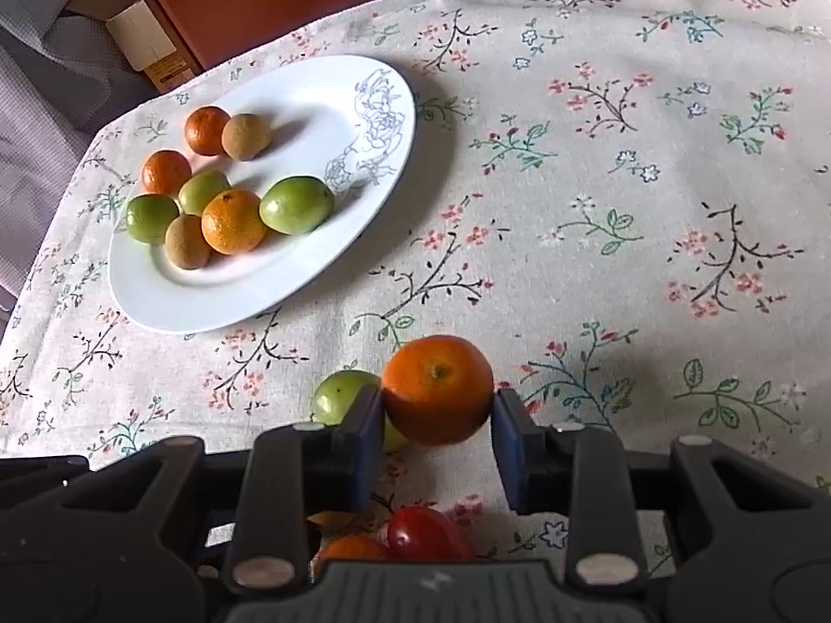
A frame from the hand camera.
With the green fruit at (295, 205) as the goal, is the required motion of the orange at (440, 382) to the left or to the right in the image? Answer: left
Seen from the camera, does the orange at (440, 382) have to move closer or farther to get over to the green fruit at (295, 205)? Answer: farther
Looking at this image, is the green fruit at (295, 205) narrow enough for a gripper whose fingers open to 6 cm? Answer: yes
On the screen, which way vertically is the orange at (440, 382) from the white plate at (339, 113)? Up or down? Answer: down
So to get the green fruit at (295, 205) to the red tomato at (418, 534), are we moving it closer to the camera or farther from the camera? Answer: closer
Relative to where the white plate at (339, 113) is, is the orange at (440, 382) farther from the lens or closer to it? Answer: closer
